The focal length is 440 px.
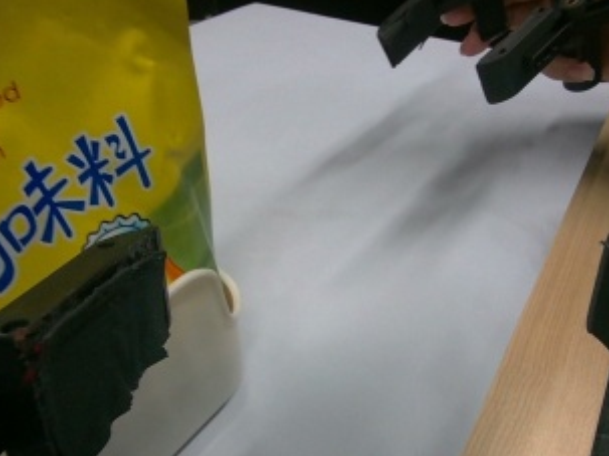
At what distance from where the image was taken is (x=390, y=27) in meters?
0.253

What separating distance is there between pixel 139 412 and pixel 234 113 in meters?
0.301

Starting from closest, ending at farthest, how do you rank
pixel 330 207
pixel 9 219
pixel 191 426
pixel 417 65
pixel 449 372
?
pixel 9 219 → pixel 191 426 → pixel 449 372 → pixel 330 207 → pixel 417 65

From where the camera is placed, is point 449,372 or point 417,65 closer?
point 449,372

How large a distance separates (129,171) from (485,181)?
10.03 inches

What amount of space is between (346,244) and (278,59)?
0.993 feet

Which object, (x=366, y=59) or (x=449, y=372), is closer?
(x=449, y=372)

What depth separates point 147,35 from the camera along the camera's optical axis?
0.362 feet

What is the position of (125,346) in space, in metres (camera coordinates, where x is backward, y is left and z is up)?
(-0.072, 0.029, -0.019)

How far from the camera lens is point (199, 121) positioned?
13.0 centimetres

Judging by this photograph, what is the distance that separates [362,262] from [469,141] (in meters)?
0.160

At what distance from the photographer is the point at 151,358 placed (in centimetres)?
8.0

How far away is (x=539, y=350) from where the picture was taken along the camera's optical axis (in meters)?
0.205

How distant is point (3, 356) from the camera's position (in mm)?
53

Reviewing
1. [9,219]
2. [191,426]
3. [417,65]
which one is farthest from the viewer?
[417,65]

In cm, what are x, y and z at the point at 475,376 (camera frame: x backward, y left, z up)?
(-19.4, -7.8, -6.8)

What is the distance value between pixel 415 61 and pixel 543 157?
0.665 ft

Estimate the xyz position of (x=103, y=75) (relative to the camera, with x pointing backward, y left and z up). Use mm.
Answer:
(-106, 47, 36)

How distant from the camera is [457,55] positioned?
47.2cm

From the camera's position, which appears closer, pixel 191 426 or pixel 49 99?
pixel 49 99

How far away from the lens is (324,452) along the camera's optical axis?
17.4 cm

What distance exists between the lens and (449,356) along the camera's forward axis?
20.3cm

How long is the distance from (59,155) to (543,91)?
428 millimetres
